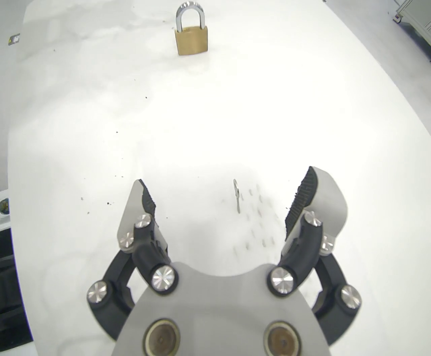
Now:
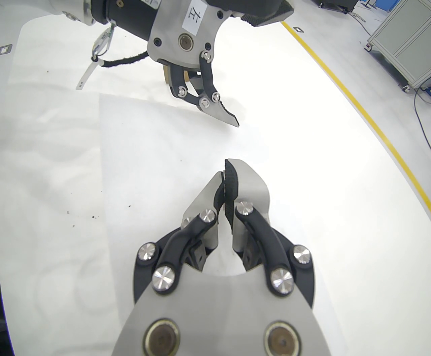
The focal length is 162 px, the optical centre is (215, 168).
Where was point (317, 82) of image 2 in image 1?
[351, 50]
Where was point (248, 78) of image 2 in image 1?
[273, 46]
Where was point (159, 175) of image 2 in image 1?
[176, 159]
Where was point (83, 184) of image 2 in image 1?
[96, 168]
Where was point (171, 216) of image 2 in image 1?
[190, 203]
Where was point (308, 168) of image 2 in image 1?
[344, 149]
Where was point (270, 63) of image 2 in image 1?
[297, 29]
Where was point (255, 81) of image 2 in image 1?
[281, 50]
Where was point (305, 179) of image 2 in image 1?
[339, 163]
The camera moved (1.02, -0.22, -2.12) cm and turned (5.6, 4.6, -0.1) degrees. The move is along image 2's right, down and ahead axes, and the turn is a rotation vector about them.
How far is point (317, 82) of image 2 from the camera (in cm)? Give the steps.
Same point in image 1: (351, 50)
Lens distortion: too large to triangulate
Depth by eye ≈ 33.7 cm
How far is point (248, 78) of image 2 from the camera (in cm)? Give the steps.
Same point in image 1: (273, 46)
Lens distortion: too large to triangulate
Depth by eye ≈ 30.4 cm
